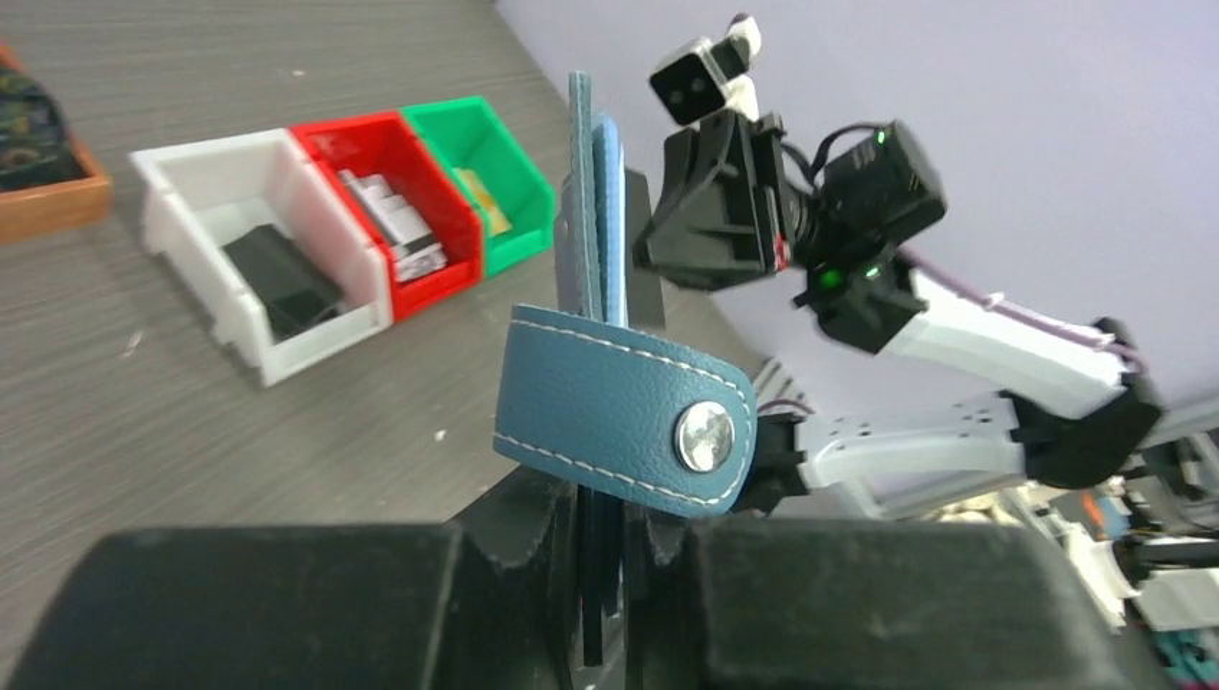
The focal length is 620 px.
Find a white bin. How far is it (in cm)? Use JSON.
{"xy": [235, 183], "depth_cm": 52.0}
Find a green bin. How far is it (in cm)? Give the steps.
Position in the image: (459, 128)
Endpoints: (451, 101), (530, 254)
Span in pixels = √((530 − 451)² + (254 − 101)²) = 172 px
Physical span ≈ 18.3 cm
Distance = focal length × physical span / span in pixels = 620 × 18.3 / 172 = 66.0 cm
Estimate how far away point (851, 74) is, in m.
0.752
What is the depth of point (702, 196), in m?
0.354
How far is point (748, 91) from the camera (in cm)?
40.0
